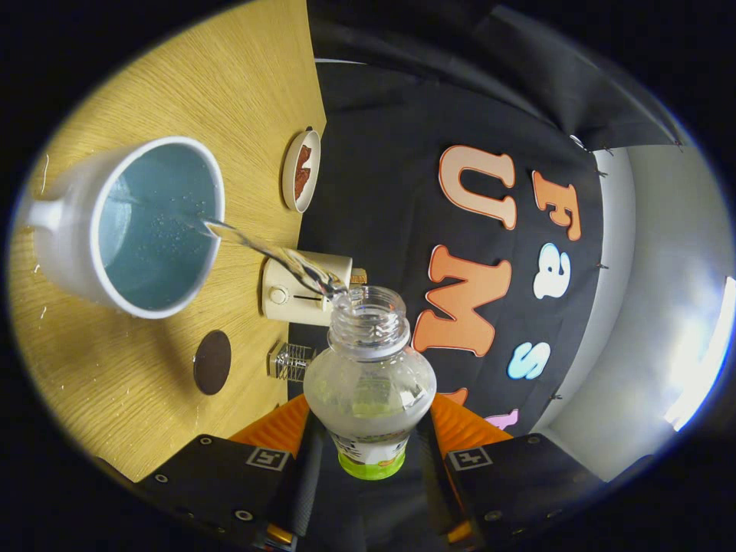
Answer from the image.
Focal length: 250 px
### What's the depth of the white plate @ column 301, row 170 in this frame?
47.9 centimeters.

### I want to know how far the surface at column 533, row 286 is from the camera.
75.1 centimeters.

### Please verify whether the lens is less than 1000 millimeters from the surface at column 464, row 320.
Yes.

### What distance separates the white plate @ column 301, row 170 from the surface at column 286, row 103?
18.4 centimeters.

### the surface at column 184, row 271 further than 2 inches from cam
Yes.

